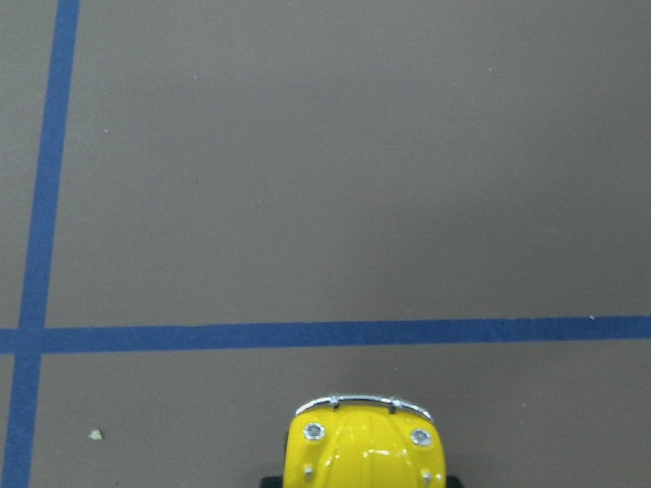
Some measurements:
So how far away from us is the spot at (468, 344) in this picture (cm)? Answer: Around 20 centimetres
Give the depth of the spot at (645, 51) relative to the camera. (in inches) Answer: Around 10 inches
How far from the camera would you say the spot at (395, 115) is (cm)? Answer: Around 22 centimetres
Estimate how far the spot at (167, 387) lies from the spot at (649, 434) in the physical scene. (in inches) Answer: Around 8 inches
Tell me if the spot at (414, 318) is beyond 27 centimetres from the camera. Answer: No
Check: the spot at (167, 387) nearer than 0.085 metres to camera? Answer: No
